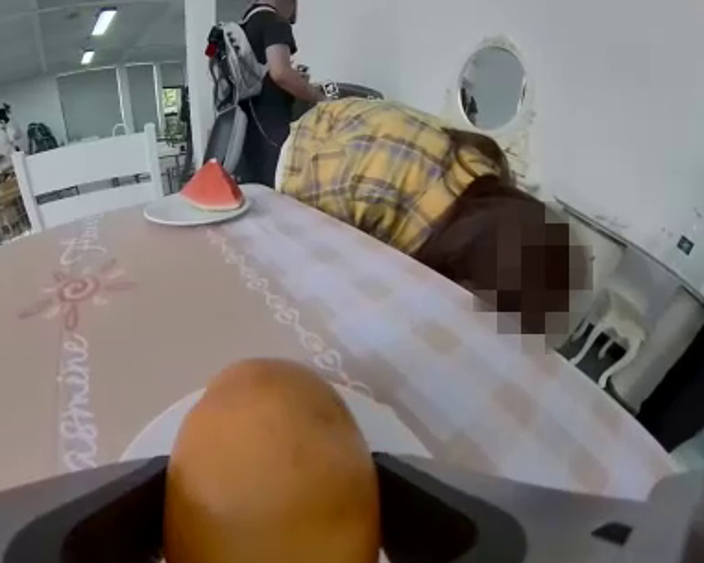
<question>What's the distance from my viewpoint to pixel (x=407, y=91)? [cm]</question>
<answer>Depth: 202.3 centimetres.</answer>
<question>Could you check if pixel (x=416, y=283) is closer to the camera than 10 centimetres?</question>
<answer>No</answer>
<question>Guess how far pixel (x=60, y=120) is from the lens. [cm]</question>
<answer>That's 331.5 centimetres.</answer>
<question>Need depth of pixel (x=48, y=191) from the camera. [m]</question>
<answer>I'd estimate 0.418 metres.</answer>
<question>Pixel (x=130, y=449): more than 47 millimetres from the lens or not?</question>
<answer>Yes</answer>
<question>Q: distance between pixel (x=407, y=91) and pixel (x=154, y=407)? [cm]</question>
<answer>About 250.1 centimetres, straight-line.</answer>
